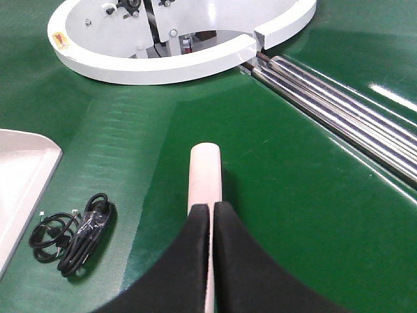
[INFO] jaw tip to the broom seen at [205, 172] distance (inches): 10.1
